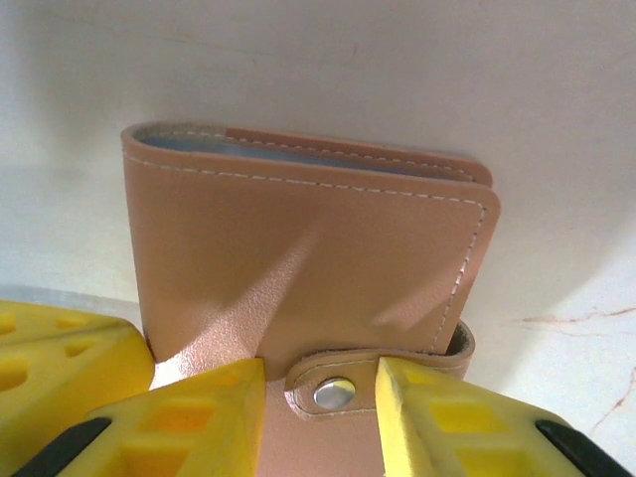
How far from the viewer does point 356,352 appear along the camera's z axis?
87 mm

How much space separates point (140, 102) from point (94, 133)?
14 mm

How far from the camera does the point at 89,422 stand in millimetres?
62

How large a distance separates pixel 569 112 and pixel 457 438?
0.216 ft

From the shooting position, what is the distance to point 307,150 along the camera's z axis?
0.09 metres

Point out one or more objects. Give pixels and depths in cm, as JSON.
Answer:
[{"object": "silver snap", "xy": [335, 393], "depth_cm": 9.0}, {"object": "holder", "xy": [298, 247], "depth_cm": 7.7}]

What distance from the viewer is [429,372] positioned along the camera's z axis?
81 mm

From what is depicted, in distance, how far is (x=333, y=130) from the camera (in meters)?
0.08

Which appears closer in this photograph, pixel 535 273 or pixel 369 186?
pixel 369 186

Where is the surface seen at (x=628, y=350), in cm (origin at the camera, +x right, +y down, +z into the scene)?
(8.3, 3.0, 10.3)

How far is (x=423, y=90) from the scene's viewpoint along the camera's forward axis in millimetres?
79

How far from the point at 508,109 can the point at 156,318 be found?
0.09 metres

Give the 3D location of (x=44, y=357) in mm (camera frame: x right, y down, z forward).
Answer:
(-54, 24, 77)

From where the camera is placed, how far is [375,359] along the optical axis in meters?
0.09

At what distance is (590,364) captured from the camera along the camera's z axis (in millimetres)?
107

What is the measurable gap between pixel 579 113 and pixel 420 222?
40 millimetres

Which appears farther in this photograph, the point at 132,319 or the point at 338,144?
the point at 132,319
